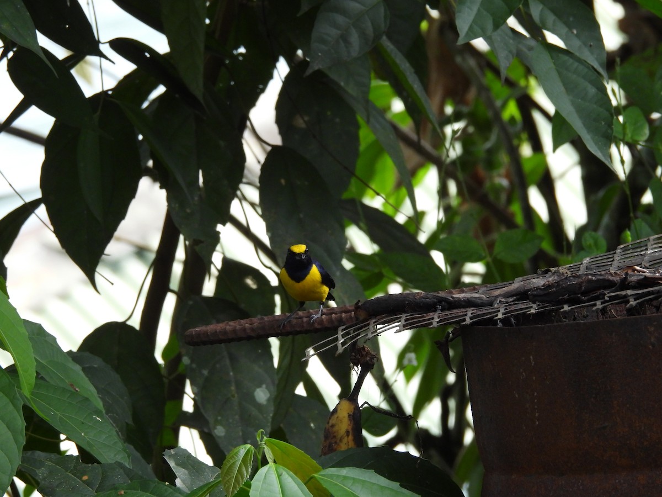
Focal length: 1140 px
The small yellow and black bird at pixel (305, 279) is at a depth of 54 in.
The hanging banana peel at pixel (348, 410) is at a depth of 42 in.
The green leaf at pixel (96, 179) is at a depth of 51 in.
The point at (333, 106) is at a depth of 57 in.
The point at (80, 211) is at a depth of 52 in.
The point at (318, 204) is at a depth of 55 in.
